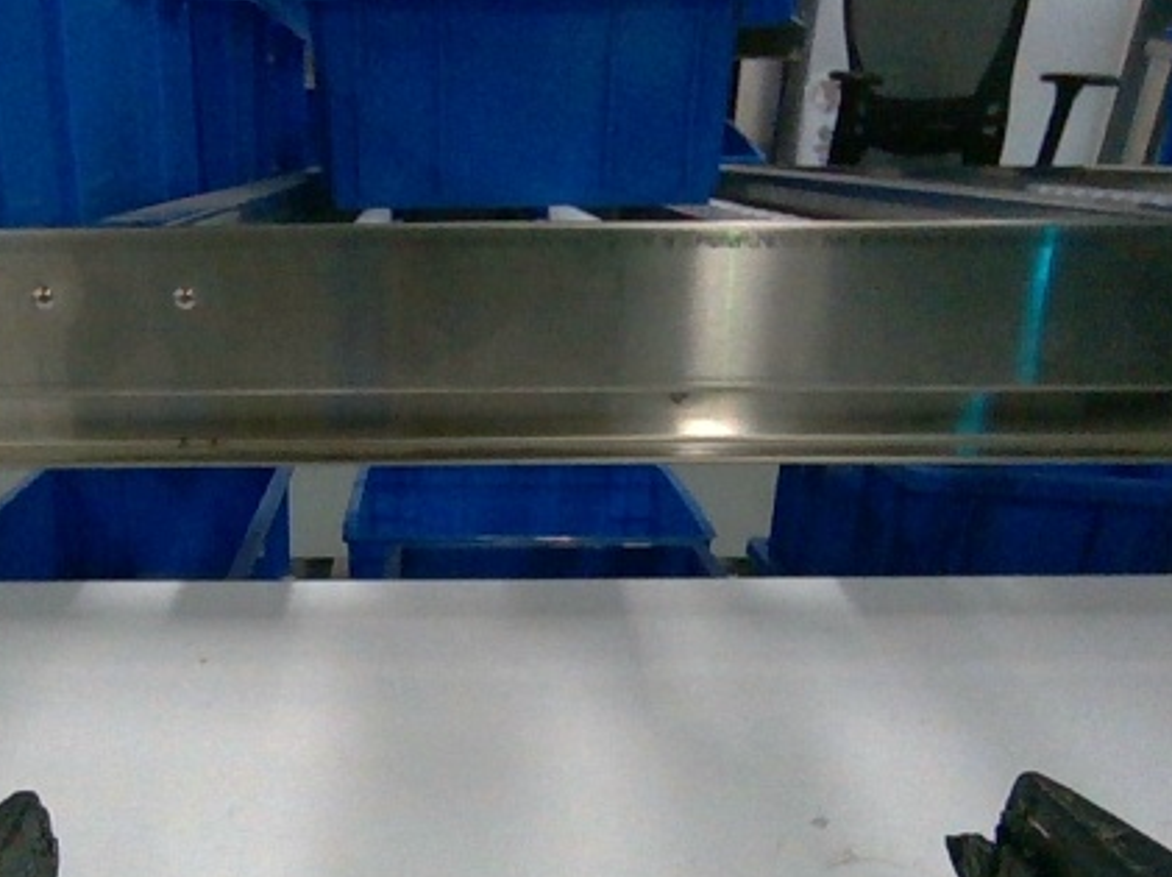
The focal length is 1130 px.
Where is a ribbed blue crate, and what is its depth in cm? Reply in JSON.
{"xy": [591, 510], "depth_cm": 157.5}
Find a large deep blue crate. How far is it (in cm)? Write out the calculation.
Pixel: (413, 79)
Opposite edges: (321, 91), (727, 91)
Size in pixels = 727 - 321 = 406 px
Real size ≈ 33.2 cm
Depth = focal length · real size / size in pixels = 1130 · 33.2 / 406 = 92.4 cm
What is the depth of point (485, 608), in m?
0.55
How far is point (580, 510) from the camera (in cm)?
157.5
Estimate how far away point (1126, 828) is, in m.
0.09
